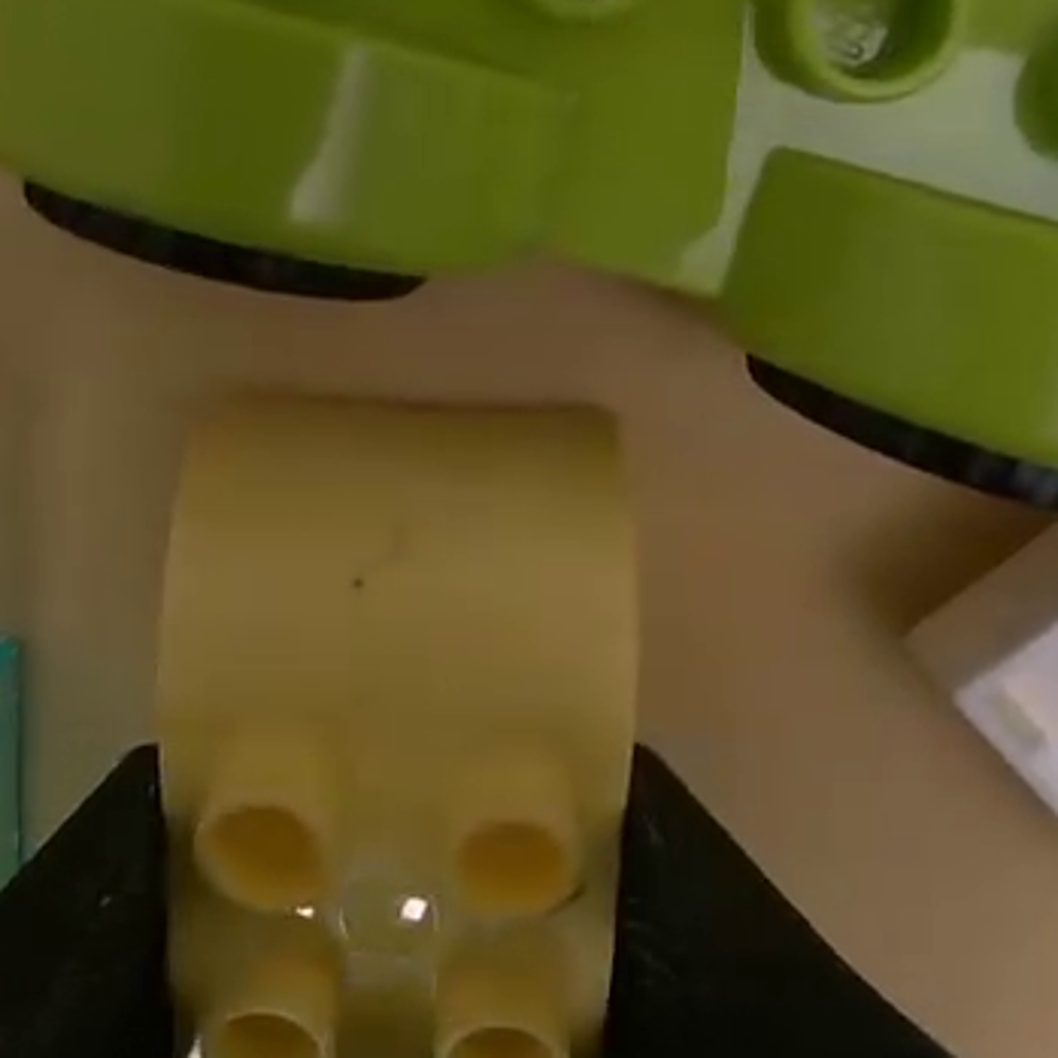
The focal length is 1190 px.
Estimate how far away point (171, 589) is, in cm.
8.2
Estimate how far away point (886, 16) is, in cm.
6.9
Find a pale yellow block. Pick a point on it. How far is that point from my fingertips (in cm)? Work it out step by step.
Where the fingertips would meet: at (380, 813), depth ~ 9.5 cm
Pale yellow block: at (398, 629), depth ~ 8.0 cm
Ahead = object depth - fingertip depth = 8.0 - 9.5 = -1.5 cm
Right of the fingertips ~ 0.1 cm
Down from the fingertips ~ -1.8 cm
Total distance = sqrt(ahead**2 + right**2 + down**2) = sqrt((-1.5)**2 + 0.1**2 + (-1.8)**2) = 2.3 cm
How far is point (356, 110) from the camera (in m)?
0.063
